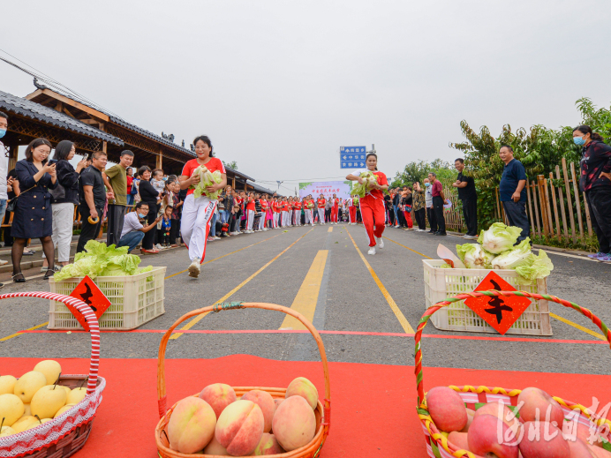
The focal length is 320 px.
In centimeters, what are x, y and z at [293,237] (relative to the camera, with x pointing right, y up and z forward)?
(-49, -36, 1295)

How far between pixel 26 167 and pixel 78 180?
77 cm

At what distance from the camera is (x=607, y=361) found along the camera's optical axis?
6.92 feet

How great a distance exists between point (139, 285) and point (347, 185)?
45.1m

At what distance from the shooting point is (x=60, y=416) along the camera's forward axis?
118cm

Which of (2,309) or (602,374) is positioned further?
(2,309)

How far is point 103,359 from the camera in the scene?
2.23 m

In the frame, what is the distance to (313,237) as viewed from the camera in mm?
12476

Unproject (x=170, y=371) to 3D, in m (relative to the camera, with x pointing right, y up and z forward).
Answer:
(-0.86, -0.91, 2.03)

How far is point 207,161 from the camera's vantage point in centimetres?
538

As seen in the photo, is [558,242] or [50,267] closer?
[50,267]

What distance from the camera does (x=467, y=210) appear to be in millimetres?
10498

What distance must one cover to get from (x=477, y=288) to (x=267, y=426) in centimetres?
204

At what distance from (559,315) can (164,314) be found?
151 inches

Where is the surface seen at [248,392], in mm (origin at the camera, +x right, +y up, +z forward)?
(-247, -705, 1383)

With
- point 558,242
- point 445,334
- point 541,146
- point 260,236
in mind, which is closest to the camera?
point 445,334

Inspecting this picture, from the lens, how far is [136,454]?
130cm

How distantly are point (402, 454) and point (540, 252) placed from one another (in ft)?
7.33

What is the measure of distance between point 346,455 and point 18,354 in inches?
99.3

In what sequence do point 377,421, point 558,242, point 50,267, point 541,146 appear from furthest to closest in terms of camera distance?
point 541,146 → point 558,242 → point 50,267 → point 377,421

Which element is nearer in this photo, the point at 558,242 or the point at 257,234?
the point at 558,242

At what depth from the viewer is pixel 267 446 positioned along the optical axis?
112 centimetres

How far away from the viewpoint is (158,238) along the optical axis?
987 centimetres
